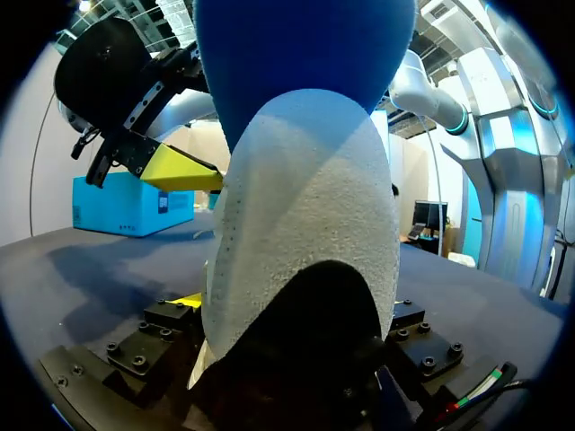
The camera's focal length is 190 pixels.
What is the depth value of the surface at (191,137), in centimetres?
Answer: 229.0 centimetres from the camera.
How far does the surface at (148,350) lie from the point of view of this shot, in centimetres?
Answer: Somewhere near 4.3 centimetres.
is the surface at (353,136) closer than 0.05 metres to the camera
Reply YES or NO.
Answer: NO.
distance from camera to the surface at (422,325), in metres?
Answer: Estimated at 0.064 metres.
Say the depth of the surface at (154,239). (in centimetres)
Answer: Estimated at 32.1 centimetres.
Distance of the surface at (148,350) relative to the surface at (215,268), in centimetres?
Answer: roughly 4.4 centimetres
